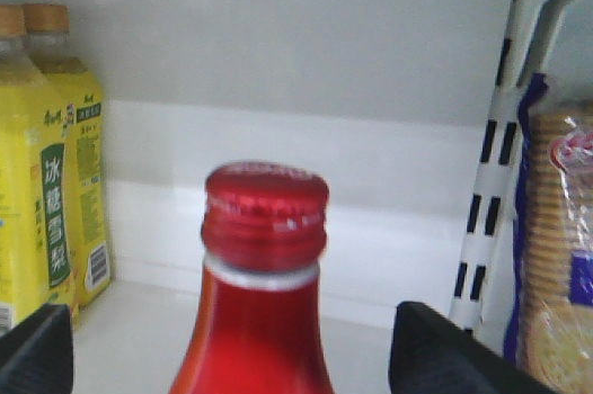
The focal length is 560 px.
**Question:** What's the sideways correction so the jaws line up with the yellow label seen at <2, 128>? Give it in millimeters. Positive means left.
**Answer:** 124

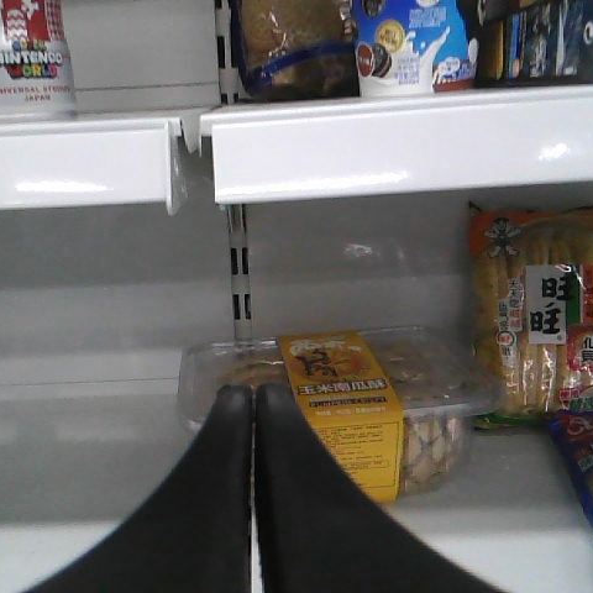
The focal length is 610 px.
**Question:** What's the sideways correction so the jaws line up with the yellow label seen at <344, 392>? Give it in millimeters. Count left as positive.
**Answer:** -72

